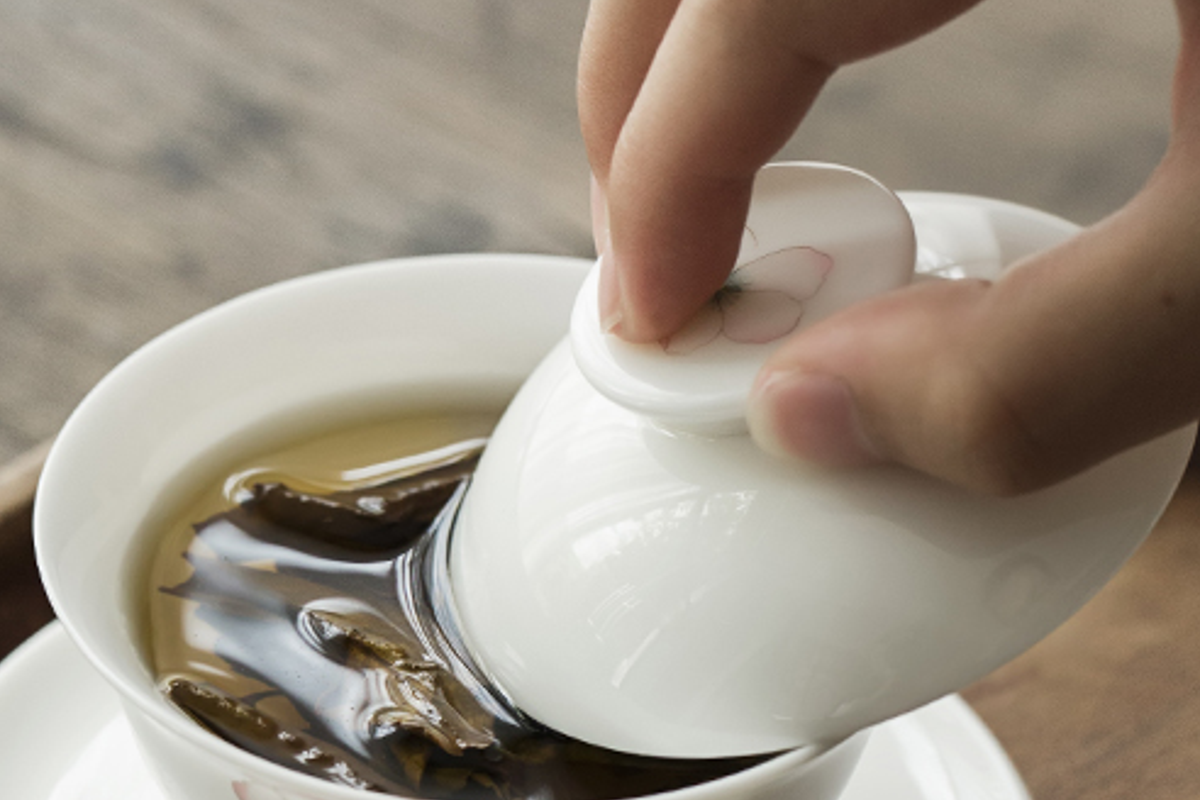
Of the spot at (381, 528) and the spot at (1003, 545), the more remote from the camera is the spot at (381, 528).
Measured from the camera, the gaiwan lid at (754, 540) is 307 millimetres away.
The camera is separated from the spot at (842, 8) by 286 millimetres.
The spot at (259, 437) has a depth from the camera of 380 millimetres.
